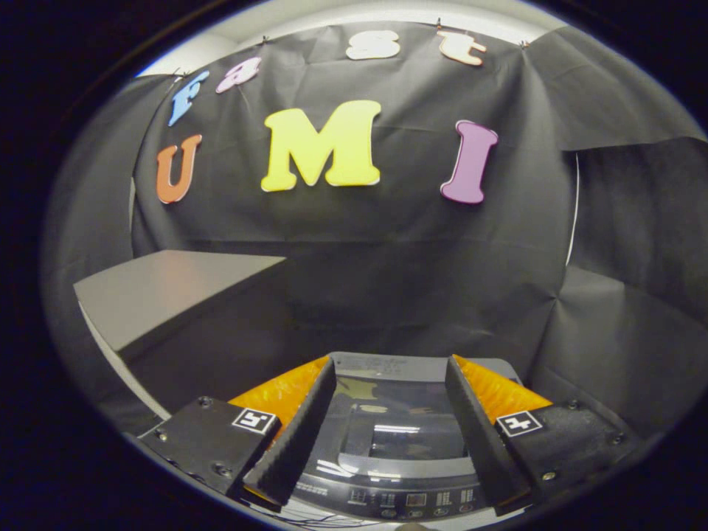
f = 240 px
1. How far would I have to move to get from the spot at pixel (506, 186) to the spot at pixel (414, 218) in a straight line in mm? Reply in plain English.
roughly 312mm
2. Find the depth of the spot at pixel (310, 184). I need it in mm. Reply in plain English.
Approximately 641mm.
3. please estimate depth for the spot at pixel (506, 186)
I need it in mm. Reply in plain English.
Close to 569mm.
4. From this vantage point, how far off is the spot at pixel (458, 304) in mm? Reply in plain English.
About 707mm from the camera.
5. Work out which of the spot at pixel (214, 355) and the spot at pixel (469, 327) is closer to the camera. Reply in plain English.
The spot at pixel (214, 355), I think.
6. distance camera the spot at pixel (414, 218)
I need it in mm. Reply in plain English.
It's 650mm away.
